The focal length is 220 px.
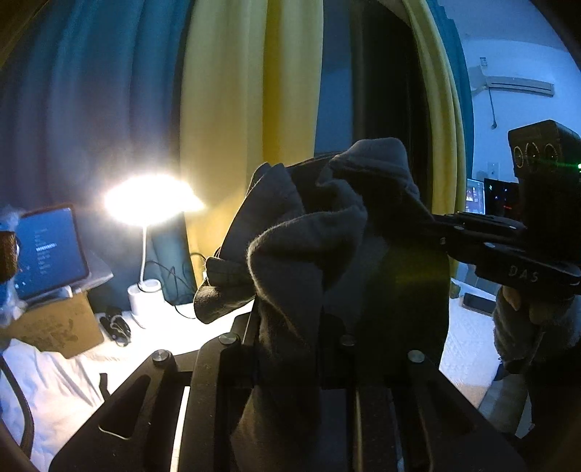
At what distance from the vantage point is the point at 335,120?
94.7 cm

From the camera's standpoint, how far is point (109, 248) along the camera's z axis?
0.377m

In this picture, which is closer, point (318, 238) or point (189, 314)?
point (318, 238)

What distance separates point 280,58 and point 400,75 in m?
0.974

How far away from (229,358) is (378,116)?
4.213ft

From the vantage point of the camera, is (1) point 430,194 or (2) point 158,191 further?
(1) point 430,194

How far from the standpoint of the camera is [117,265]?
39.9cm

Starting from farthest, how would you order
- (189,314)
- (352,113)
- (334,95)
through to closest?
(352,113), (334,95), (189,314)

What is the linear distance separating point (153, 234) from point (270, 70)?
498 mm

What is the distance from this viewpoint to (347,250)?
9.3cm

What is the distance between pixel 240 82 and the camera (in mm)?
372

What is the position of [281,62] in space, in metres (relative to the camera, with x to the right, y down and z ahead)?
(-0.019, -0.443, 0.426)

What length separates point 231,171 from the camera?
1.517 feet

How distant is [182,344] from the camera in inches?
14.73

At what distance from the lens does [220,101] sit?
0.388 metres

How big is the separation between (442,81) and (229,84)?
0.964 metres

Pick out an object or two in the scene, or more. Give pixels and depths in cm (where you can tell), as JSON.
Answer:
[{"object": "desk lamp", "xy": [149, 200], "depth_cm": 36.9}, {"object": "cardboard box", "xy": [54, 322]}, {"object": "lit tablet", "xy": [47, 250]}, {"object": "dark grey garment", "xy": [309, 247], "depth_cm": 8.8}]

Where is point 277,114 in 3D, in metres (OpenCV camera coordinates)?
(-0.029, -0.308, 0.489)
